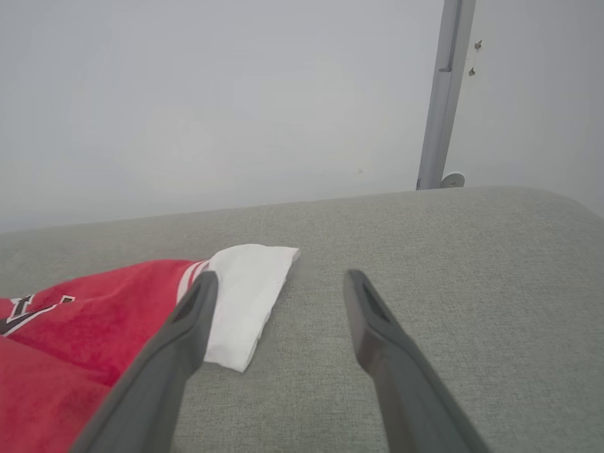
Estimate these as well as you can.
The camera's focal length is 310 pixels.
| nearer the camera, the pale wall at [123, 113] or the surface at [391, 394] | the surface at [391, 394] |
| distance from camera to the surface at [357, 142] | 529 mm |
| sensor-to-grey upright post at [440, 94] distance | 533 mm |
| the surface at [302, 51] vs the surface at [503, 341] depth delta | 215 mm |
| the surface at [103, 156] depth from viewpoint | 512 mm |
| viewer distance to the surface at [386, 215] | 367 mm |
